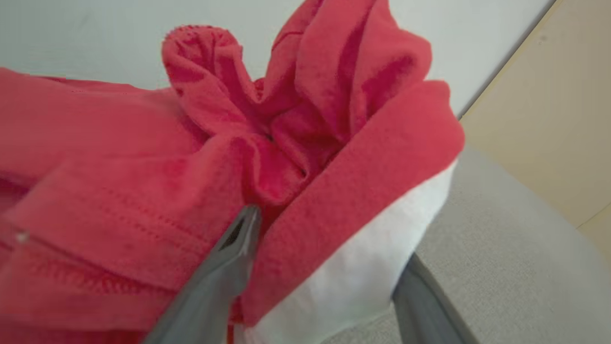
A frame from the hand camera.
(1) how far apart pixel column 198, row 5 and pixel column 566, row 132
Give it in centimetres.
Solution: That's roughly 89.0 cm.
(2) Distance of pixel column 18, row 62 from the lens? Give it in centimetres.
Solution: 37.5 cm or so.
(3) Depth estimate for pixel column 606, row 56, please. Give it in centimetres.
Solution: 58.2 cm from the camera.
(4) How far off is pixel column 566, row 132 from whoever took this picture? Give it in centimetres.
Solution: Estimated at 67.6 cm.
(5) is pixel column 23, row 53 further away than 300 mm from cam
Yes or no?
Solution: yes
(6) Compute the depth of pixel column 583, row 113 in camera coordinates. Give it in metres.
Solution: Its depth is about 0.642 m.
